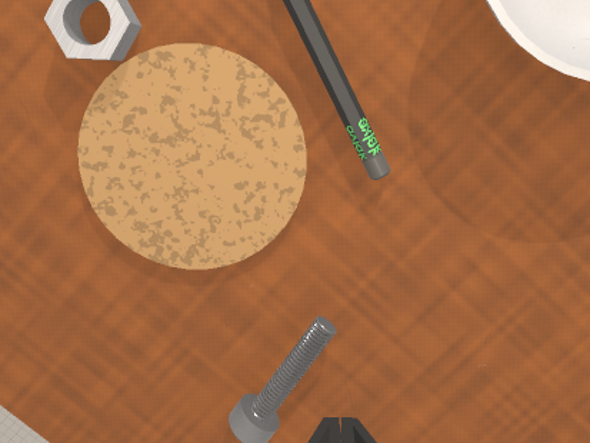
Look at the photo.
Report the depth value at the coaster at pixel <192, 156>. Roughly is fine. Answer in a sentence. Answer: It's 19 centimetres away.
Need the closer of the bolt at pixel <260, 410> and the nut at pixel <72, 13> to the camera. Answer in a sentence. Answer: The nut is closer.
Guess how far the pencil at pixel <329, 67> is from the lens. Roughly is fine. Answer in a sentence. Answer: The pencil at pixel <329, 67> sits about 18 centimetres away.
